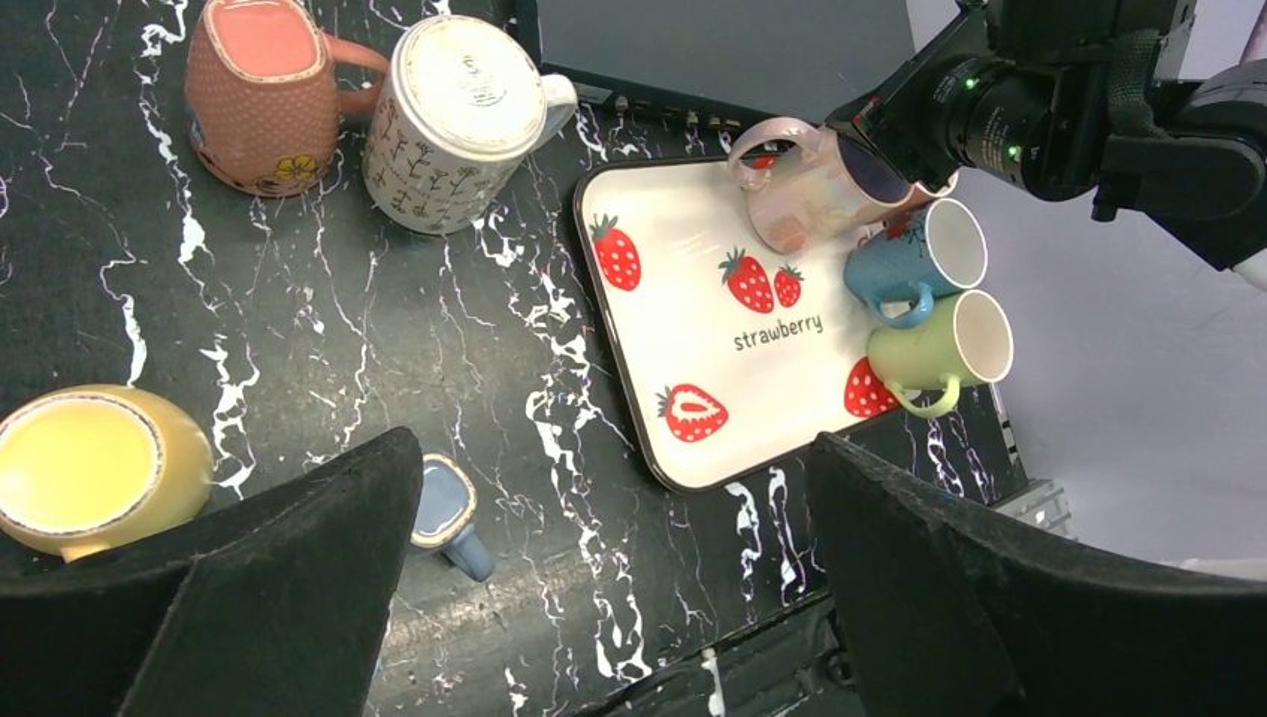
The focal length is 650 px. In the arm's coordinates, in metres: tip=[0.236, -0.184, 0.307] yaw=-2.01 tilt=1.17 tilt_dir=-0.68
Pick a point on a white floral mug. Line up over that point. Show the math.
White floral mug: at (472, 111)
Where the gripper would land: (383, 488)
Error right in the picture ≈ 0.009 m
Error up in the picture ≈ 0.193 m
Picture right, in the arm's axes = (cos(yaw), sin(yaw)) = (cos(-2.01), sin(-2.01)) = (-0.425, -0.905)
Picture up, in the arm's axes = (-sin(yaw), cos(yaw)) = (0.905, -0.425)
Move = error right · picture right + error up · picture up = 0.009 · (-0.425, -0.905) + 0.193 · (0.905, -0.425) = (0.171, -0.090) m
Goal = tip + move = (0.236, -0.184) + (0.171, -0.090) = (0.407, -0.274) m
Distance to move = √(0.171² + (-0.090)²) = 0.193 m
Lined up before moving (within 0.02 m)? 0.193 ≥ 0.02, so no
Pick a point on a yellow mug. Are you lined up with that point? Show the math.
Yellow mug: at (103, 448)
Where the gripper would land: (383, 488)
Error right in the picture ≈ -0.124 m
Error up in the picture ≈ 0.008 m
Picture right, in the arm's axes = (cos(yaw), sin(yaw)) = (cos(-2.01), sin(-2.01)) = (-0.425, -0.905)
Picture up, in the arm's axes = (-sin(yaw), cos(yaw)) = (0.905, -0.425)
Move = error right · picture right + error up · picture up = -0.124 · (-0.425, -0.905) + 0.008 · (0.905, -0.425) = (0.060, 0.109) m
Goal = tip + move = (0.236, -0.184) + (0.060, 0.109) = (0.296, -0.075) m
Distance to move = √(0.060² + 0.109²) = 0.124 m
Lined up (within 0.02 m)? 0.124 ≥ 0.02, so no
